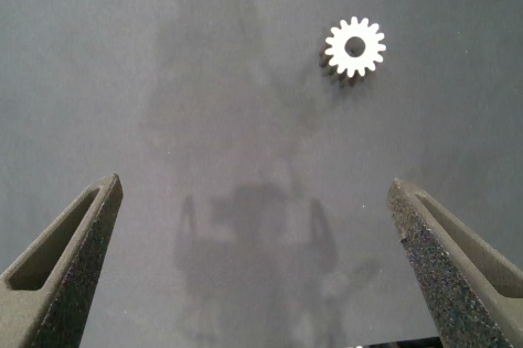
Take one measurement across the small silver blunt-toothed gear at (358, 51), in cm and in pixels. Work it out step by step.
Actual size ≈ 3.6 cm
Opposite edges: (332, 36), (376, 62)
Size in pixels = √((376 − 332)² + (62 − 36)²) = 51 px
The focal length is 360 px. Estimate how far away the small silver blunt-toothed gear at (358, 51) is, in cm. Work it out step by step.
Distance from the camera = focal length × actual size / size in pixels = 360 × 3.6 / 51 = 25.4 cm
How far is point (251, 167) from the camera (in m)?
0.29
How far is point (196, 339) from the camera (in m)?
0.30
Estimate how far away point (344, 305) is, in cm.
29.3
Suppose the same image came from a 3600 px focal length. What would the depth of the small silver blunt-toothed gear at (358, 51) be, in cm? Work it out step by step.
Distance from the camera = focal length × actual size / size in pixels = 3600 × 3.6 / 51 = 254.1 cm
